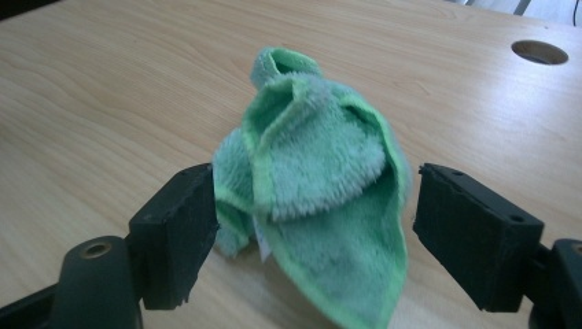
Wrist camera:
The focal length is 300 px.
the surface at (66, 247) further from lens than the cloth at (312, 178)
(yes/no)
yes
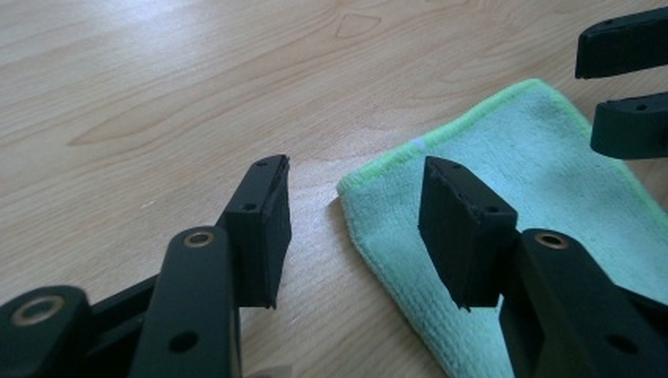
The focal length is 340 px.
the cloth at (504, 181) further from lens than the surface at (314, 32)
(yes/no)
no
